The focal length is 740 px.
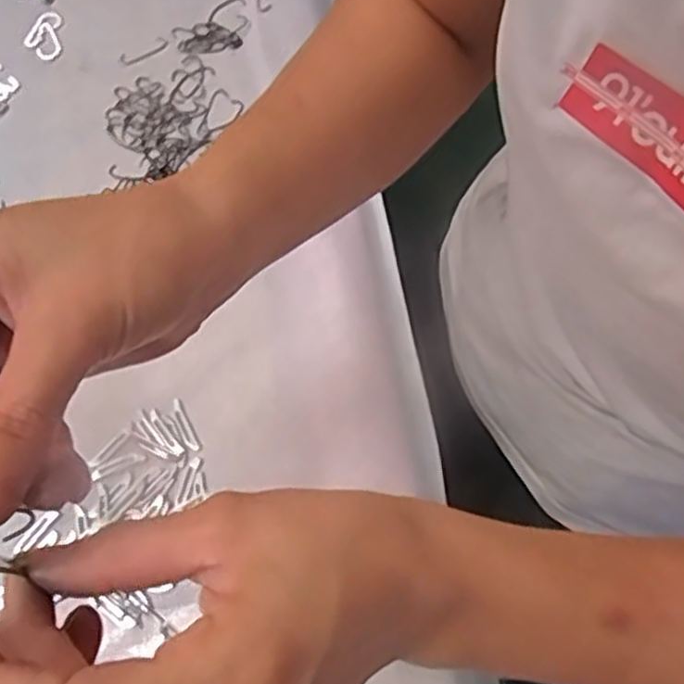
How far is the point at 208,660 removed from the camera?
0.566ft

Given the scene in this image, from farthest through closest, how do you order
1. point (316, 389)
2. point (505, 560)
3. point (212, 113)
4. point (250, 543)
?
point (212, 113), point (316, 389), point (505, 560), point (250, 543)

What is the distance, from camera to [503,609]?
22.5 centimetres

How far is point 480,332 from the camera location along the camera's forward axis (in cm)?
46.9

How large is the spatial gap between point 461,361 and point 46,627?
0.352 m

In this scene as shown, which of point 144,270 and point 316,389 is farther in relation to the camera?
point 316,389

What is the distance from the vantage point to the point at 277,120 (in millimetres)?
263

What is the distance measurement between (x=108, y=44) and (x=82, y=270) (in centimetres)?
42.0

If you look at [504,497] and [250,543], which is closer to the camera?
[250,543]

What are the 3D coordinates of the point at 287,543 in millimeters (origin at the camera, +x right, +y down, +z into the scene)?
(-15, 53, 199)

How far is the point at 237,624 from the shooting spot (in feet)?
0.589

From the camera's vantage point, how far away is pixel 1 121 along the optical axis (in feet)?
1.719

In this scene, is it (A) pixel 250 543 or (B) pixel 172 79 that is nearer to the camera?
(A) pixel 250 543

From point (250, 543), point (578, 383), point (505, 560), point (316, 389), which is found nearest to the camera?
point (250, 543)

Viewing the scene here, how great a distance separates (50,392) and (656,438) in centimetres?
32.4

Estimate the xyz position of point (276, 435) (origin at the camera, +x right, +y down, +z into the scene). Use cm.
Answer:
(-3.9, 5.5, 44.2)

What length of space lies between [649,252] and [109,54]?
45.1 cm

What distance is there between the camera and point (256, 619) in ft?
0.592

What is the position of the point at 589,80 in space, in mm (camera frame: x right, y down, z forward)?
(79, -83, 232)

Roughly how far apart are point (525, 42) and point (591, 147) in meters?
0.041

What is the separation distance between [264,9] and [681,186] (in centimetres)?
42.5

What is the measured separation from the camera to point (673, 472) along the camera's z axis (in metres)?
0.414

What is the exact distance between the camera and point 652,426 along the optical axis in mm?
391
